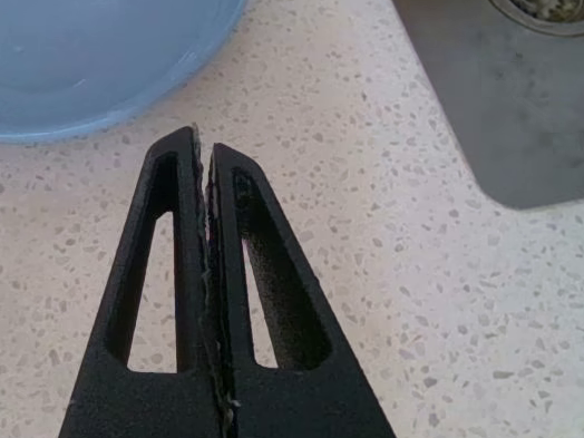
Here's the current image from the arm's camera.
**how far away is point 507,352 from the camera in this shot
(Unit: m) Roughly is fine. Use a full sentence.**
From the viewpoint of this photo, point 507,352 is 0.28m away.

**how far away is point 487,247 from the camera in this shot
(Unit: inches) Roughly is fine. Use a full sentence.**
The estimated depth of point 487,247 from the camera is 12in.

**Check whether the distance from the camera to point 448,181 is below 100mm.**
Nope.

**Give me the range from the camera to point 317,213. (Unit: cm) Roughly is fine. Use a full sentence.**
Measured from the camera, point 317,213 is 30cm away.

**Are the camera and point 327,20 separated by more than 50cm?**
Nope.

